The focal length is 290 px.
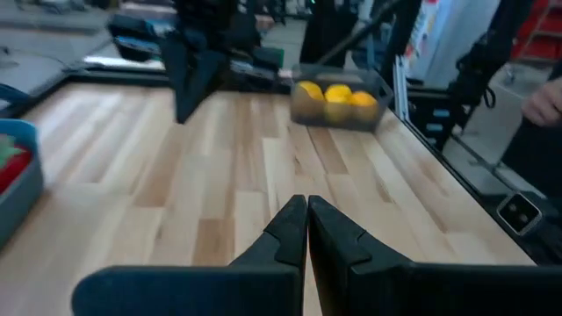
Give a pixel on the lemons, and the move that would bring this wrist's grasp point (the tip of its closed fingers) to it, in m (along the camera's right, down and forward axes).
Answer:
(336, 93), offset (0.103, -0.159, 0.487)

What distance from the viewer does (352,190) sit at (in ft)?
1.372

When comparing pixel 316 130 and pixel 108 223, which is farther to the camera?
pixel 316 130

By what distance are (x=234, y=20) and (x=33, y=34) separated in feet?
16.205

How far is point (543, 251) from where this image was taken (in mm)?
337

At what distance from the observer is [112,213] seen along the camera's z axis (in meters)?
0.335

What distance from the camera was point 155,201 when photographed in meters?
0.359

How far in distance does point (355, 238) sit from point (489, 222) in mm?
424

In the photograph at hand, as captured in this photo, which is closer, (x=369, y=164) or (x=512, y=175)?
(x=369, y=164)

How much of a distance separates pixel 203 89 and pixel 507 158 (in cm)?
249.1

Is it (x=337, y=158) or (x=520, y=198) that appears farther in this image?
(x=337, y=158)

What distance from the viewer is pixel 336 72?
0.642 m

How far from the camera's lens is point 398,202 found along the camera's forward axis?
406 millimetres

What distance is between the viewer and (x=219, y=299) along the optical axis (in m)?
0.035

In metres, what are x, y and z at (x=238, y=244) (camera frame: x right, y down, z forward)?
(-0.050, 0.094, 0.319)

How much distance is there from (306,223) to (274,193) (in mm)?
317

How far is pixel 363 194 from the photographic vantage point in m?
0.413

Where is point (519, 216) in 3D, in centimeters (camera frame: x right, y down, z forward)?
(30.2, 7.2, 35.9)
